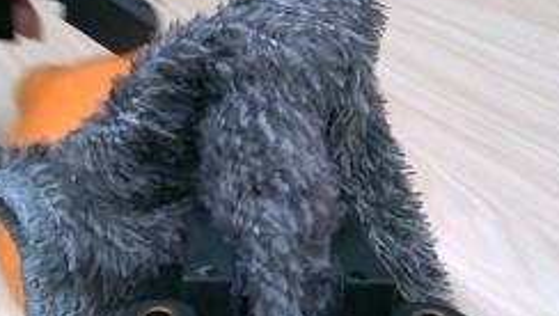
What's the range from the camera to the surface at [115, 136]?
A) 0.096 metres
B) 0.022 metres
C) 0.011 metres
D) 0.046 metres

A)

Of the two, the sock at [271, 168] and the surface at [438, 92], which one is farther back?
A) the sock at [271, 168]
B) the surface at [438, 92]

B)

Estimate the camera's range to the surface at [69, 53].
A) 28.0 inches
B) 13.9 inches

B)

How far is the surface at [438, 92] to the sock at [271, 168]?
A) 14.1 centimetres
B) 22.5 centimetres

B)

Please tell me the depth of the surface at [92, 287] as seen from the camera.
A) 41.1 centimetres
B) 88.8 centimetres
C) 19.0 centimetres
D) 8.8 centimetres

D)

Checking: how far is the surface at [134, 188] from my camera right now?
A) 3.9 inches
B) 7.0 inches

A)

